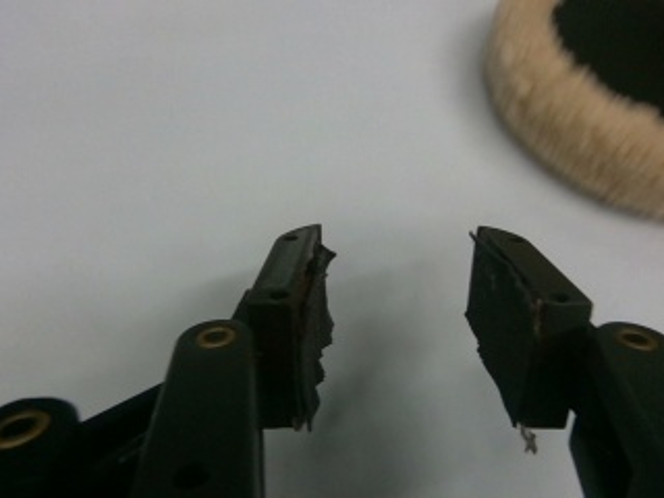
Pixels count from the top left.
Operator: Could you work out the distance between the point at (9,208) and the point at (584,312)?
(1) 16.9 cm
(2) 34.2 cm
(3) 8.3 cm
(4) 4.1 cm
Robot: (1)
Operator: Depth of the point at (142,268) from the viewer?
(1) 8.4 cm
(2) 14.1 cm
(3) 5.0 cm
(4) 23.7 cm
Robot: (2)
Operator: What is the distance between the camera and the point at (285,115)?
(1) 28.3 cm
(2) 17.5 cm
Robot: (2)
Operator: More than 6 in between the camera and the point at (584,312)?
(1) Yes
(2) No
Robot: (2)
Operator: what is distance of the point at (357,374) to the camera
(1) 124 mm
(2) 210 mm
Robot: (1)
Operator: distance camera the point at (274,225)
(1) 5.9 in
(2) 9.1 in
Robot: (1)
